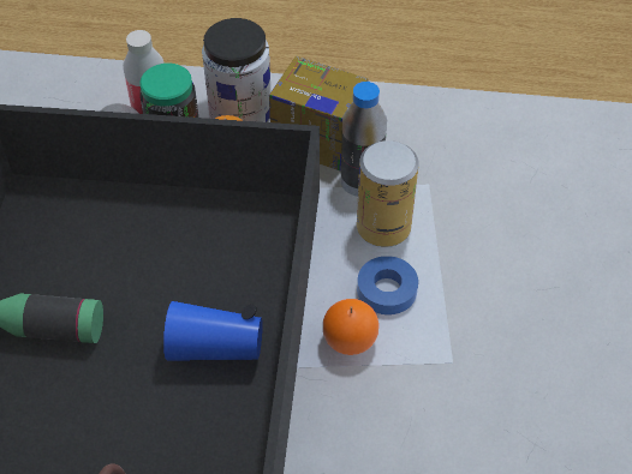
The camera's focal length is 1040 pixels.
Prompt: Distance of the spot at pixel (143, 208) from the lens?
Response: About 1.28 meters.

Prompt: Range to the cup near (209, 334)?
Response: About 1.10 meters.

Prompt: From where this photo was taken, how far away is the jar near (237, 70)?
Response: About 1.27 meters.

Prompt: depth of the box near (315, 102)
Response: About 1.26 meters.

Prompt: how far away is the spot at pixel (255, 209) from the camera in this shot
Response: About 1.28 meters.

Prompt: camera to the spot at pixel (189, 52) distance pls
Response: About 2.66 meters.

